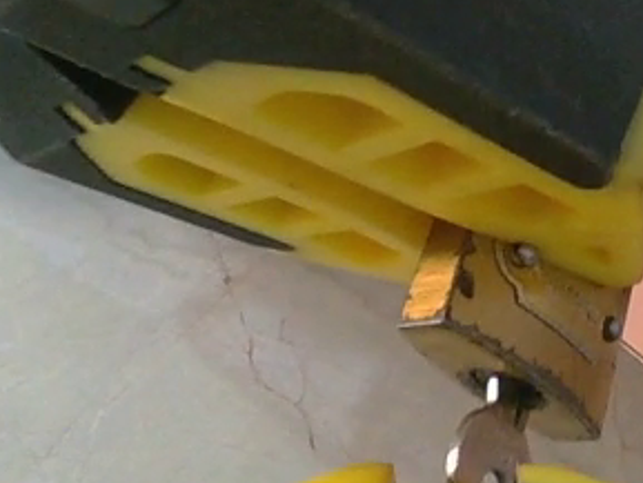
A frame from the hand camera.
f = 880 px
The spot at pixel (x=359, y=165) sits 7.9 cm from the camera.
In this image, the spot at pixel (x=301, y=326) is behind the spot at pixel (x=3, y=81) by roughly 14.5 cm.
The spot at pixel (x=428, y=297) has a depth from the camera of 9.1 cm.
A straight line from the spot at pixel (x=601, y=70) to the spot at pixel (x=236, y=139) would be 3.4 cm long.
